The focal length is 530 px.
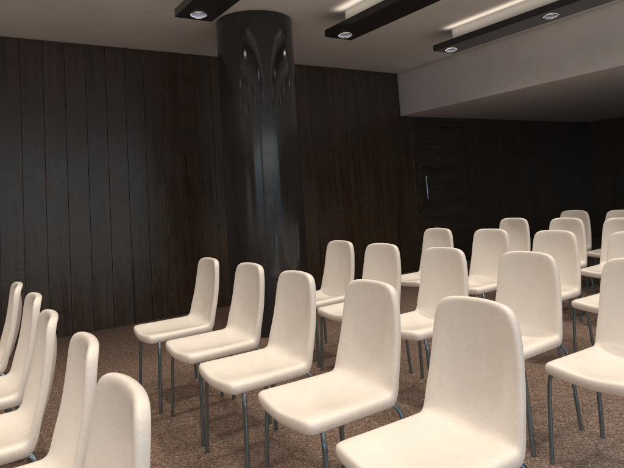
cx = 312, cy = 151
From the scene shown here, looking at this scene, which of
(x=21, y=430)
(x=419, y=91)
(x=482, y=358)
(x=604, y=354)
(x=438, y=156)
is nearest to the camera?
(x=482, y=358)

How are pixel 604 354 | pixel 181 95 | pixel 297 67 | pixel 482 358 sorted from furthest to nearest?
1. pixel 297 67
2. pixel 181 95
3. pixel 604 354
4. pixel 482 358

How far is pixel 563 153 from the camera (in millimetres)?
11044

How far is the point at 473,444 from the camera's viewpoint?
1.75 metres

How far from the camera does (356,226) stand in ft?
25.8

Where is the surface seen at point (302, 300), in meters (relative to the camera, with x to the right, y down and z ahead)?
(-0.05, 0.80, 2.87)

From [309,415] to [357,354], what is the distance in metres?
0.50

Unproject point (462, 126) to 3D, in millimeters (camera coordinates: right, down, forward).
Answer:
(2647, -440, 9373)

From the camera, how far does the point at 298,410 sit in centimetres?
212

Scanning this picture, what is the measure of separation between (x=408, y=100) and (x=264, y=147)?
389 centimetres

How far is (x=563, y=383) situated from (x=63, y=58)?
18.3 ft

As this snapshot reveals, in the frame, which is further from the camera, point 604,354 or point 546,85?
point 546,85

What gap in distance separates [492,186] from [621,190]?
11.1ft

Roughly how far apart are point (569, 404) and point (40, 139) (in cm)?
530

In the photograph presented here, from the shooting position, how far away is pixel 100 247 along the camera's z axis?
5.86 meters

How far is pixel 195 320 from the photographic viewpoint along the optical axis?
385 centimetres

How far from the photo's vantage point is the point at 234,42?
5281 mm

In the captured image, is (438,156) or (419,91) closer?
(419,91)

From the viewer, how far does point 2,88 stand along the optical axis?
5498mm

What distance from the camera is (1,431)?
2.13 metres

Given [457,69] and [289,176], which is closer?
[289,176]

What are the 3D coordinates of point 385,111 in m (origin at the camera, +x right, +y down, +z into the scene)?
(1.16, -0.63, 8.41)

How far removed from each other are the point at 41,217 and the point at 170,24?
242 cm
